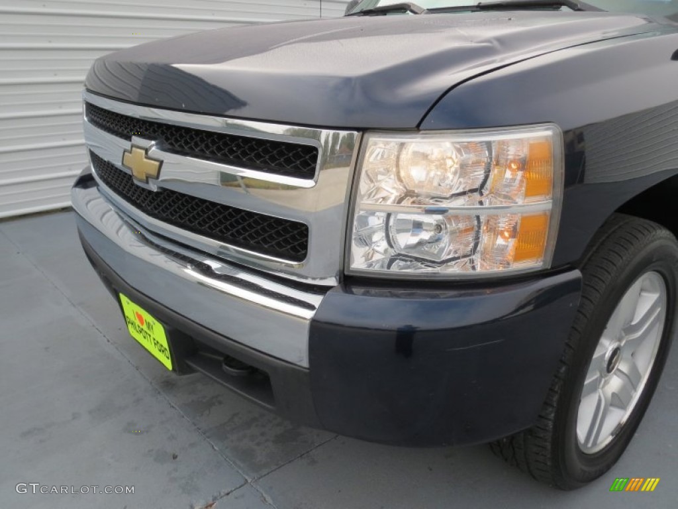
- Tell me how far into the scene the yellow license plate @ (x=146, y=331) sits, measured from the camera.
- Close to 9 feet.
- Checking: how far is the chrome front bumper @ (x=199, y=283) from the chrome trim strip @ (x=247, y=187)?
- ~1 foot
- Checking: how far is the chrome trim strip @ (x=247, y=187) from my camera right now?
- Roughly 7 feet from the viewpoint.
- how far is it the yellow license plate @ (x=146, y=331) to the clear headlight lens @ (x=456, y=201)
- About 4 feet, straight-line.
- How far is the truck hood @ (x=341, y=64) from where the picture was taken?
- Depth: 7 feet.
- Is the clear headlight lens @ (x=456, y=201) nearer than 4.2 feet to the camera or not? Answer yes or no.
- No
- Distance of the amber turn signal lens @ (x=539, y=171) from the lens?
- The depth is 6 feet.
